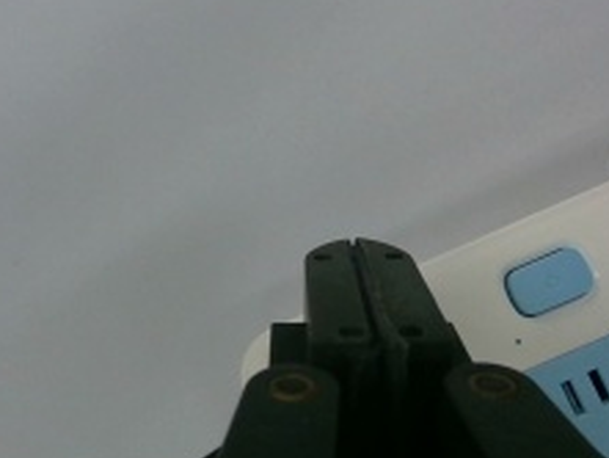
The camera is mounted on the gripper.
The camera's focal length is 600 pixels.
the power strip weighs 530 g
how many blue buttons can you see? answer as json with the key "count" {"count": 1}
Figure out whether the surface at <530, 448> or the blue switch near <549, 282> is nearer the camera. surface at <530, 448>
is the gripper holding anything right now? no, nothing between its jaws
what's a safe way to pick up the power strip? unplug it, grip the casing, avoid the slots
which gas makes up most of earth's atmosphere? nitrogen
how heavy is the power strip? 530 g
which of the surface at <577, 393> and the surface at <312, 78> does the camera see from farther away surface at <312, 78>
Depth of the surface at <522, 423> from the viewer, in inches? 2.5
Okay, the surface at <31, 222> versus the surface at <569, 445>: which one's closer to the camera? surface at <569, 445>
